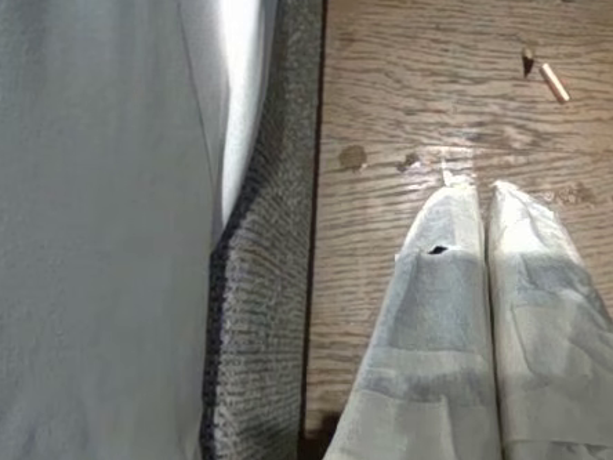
Question: Which is further into the scene, the spot at pixel [265, 315] or the spot at pixel [374, 78]? Reply in plain English.
Answer: The spot at pixel [374, 78].

Question: What distance separates the spot at pixel [604, 89] from the camera? Reply in plain English.
Answer: The spot at pixel [604, 89] sits about 0.645 m away.

Question: Please report the distance between the lens and the spot at pixel [325, 406]. Reply in plain English.
Answer: 0.642 m.

Question: So how far is the spot at pixel [604, 89] from the spot at pixel [374, 78]? Reply in plain English.
Answer: roughly 0.169 m

Question: How far into the scene is the spot at pixel [271, 160], counting from the camera? Reply in plain English.
Answer: The camera is 0.378 m from the spot at pixel [271, 160].

Question: Is it the spot at pixel [98, 351] or the spot at pixel [294, 137] that's closer to the camera? Reply in plain English.
Answer: the spot at pixel [98, 351]

